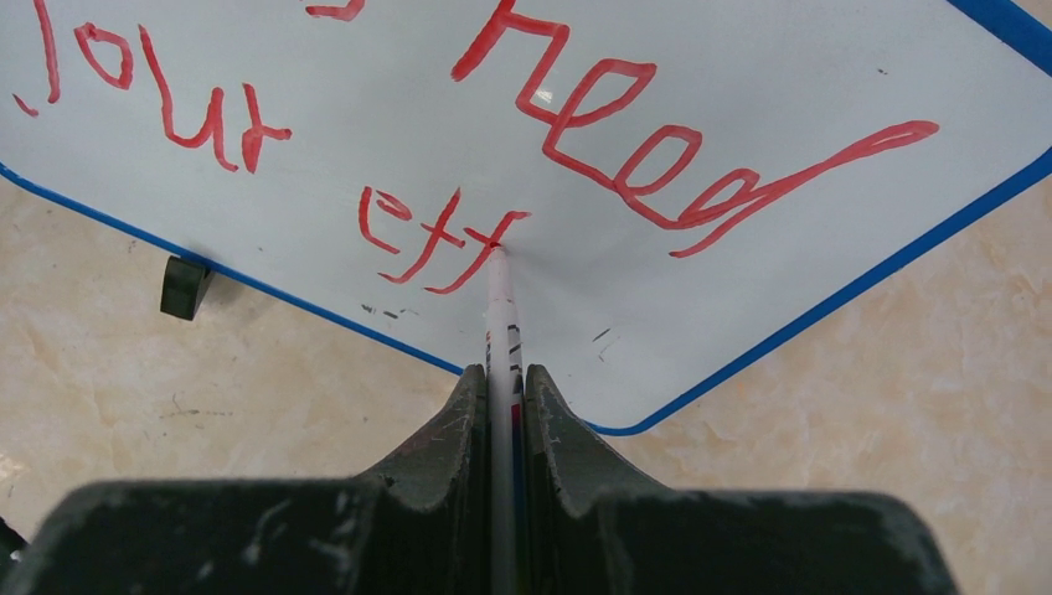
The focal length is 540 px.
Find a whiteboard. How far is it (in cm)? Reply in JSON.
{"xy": [713, 155], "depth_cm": 14.4}
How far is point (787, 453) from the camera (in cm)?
32.0
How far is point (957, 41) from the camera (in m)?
0.113
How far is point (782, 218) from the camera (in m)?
0.154
